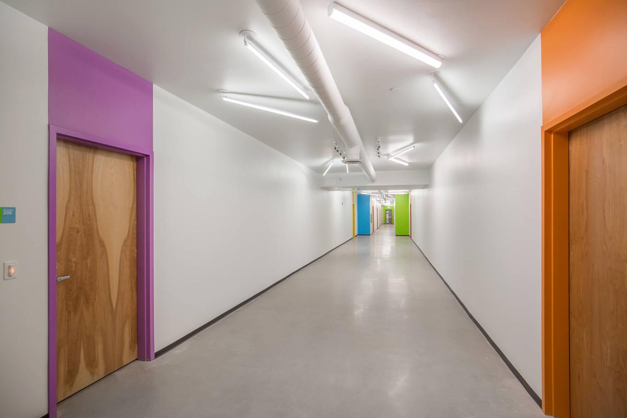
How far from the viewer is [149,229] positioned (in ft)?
9.86

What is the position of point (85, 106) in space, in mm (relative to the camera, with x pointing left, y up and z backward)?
(1939, 869, -2424)

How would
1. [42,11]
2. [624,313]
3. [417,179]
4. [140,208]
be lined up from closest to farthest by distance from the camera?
1. [624,313]
2. [42,11]
3. [140,208]
4. [417,179]

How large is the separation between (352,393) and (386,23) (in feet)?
9.78

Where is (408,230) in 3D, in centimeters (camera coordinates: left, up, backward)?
(-595, -136, -1789)

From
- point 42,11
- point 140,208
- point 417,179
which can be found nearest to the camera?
point 42,11

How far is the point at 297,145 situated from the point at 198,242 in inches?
118

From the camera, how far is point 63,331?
2.36 m

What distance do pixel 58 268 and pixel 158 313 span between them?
1093 millimetres

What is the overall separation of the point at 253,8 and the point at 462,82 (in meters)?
2.28

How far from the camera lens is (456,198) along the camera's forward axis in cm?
512

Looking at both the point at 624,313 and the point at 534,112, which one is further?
the point at 534,112

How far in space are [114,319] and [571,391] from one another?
391 centimetres

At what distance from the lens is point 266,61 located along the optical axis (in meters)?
2.42

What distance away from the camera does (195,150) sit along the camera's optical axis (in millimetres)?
3697

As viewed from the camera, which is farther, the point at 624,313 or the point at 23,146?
the point at 23,146

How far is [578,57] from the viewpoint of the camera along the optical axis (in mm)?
1778

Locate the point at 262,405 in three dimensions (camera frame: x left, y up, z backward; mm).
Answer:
(416, -1603, -2328)

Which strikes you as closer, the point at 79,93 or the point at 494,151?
the point at 79,93

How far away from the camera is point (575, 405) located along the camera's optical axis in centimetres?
203

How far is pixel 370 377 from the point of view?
270cm

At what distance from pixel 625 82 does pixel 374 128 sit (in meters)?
3.47

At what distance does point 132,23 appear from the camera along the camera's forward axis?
6.77 feet
